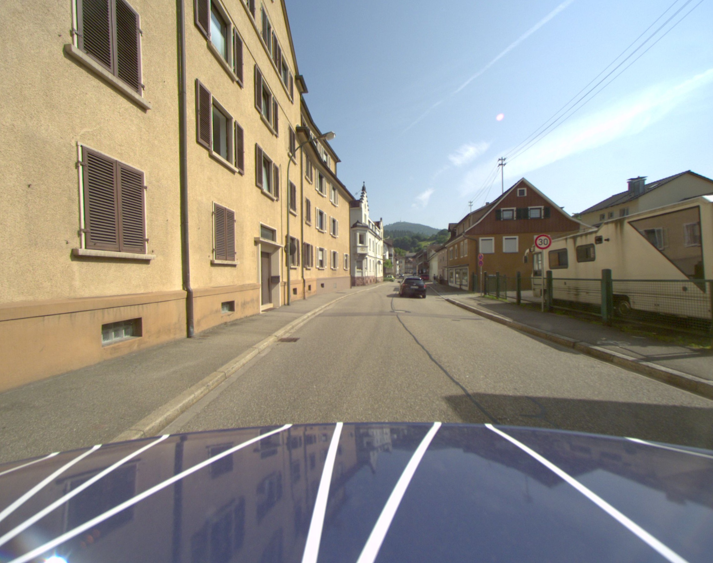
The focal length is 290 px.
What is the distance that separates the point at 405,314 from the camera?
12345 millimetres

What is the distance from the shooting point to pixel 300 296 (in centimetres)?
1619

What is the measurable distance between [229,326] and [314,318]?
388cm

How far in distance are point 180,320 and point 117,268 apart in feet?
5.95

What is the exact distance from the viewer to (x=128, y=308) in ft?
15.6

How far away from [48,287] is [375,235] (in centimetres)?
4711

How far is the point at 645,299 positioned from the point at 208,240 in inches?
476

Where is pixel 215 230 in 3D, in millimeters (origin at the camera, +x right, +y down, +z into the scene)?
(-3834, -1366, 7567)

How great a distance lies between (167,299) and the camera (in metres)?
5.85

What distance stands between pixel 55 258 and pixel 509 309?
14.5 m

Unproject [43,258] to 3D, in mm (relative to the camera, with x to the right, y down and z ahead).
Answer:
(-4154, -310, 3596)

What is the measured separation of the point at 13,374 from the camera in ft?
10.5

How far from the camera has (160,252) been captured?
562 centimetres

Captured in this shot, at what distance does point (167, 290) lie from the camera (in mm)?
5809

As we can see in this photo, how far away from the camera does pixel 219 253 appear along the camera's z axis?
7.79 meters

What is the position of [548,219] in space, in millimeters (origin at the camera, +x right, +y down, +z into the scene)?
(15947, -5174, 25210)

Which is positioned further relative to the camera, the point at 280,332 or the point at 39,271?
the point at 280,332

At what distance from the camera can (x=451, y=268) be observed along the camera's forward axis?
3675cm

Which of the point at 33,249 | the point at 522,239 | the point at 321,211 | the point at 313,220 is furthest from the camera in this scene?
the point at 522,239

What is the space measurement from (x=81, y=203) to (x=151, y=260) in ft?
5.11

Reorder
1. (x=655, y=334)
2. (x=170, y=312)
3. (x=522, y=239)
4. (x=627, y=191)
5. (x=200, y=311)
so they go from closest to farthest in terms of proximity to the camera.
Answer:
(x=170, y=312)
(x=200, y=311)
(x=655, y=334)
(x=522, y=239)
(x=627, y=191)

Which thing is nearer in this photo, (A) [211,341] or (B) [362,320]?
(A) [211,341]

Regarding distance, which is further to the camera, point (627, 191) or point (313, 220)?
point (627, 191)
